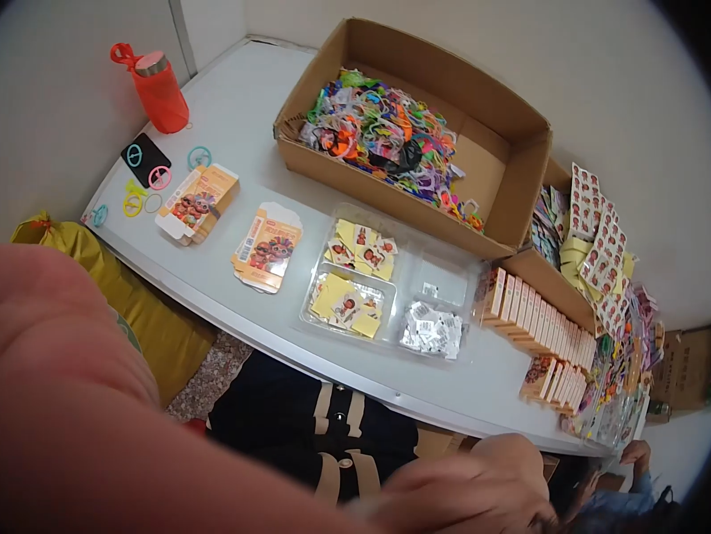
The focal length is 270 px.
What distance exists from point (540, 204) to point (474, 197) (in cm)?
19.5

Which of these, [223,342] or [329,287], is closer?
[329,287]

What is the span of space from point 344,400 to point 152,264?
427mm

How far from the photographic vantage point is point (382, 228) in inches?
19.16

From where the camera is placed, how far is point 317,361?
424mm

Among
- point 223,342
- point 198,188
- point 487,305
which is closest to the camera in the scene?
point 198,188

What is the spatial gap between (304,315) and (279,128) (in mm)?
294

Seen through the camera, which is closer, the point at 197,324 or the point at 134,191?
the point at 134,191

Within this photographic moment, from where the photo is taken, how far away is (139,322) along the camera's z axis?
1.724ft

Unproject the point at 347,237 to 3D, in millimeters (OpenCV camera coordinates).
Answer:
(-13, -49, 457)

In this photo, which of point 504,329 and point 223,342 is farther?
point 223,342

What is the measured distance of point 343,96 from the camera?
43.0 cm

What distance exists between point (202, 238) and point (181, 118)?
288 mm

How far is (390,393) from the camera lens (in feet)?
1.428

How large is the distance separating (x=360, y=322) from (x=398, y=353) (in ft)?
0.270

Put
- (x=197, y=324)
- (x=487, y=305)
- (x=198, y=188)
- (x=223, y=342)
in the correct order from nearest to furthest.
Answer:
(x=198, y=188)
(x=487, y=305)
(x=197, y=324)
(x=223, y=342)

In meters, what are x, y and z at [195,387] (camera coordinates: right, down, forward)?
(-0.648, 0.498, 0.901)

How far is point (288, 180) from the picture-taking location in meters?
0.470

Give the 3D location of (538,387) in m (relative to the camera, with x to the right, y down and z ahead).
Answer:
(0.393, 0.247, 0.437)

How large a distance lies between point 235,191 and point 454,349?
48.4 cm

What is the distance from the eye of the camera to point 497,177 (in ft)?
1.758

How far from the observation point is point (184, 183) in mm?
381

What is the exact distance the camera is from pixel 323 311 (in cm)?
43.3
